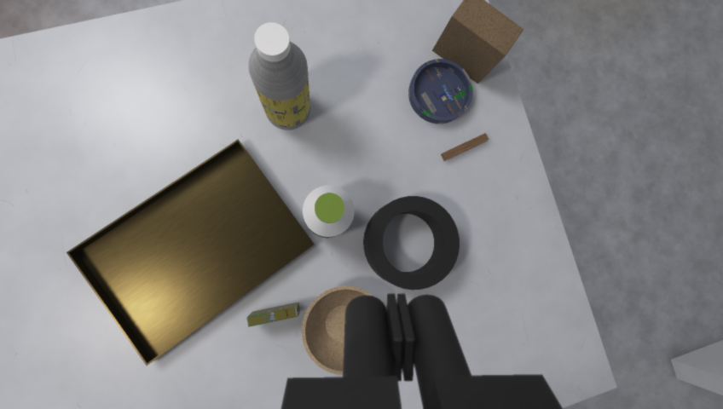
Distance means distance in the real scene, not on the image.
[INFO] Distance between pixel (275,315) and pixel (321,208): 15.0 cm
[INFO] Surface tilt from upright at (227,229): 90°
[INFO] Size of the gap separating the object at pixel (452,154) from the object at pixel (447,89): 3.4 cm
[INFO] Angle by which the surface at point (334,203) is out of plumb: 90°
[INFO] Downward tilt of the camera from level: 82°
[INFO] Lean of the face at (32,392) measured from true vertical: 90°
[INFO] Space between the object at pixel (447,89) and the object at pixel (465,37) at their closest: 0.4 cm
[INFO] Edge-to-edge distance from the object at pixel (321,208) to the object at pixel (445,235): 2.4 cm
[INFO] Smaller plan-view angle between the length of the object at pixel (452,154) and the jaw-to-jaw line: 25°
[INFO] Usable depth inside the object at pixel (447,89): 1.4 cm
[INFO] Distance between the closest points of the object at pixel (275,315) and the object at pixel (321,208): 8.5 cm
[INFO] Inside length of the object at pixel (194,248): 23.2 cm
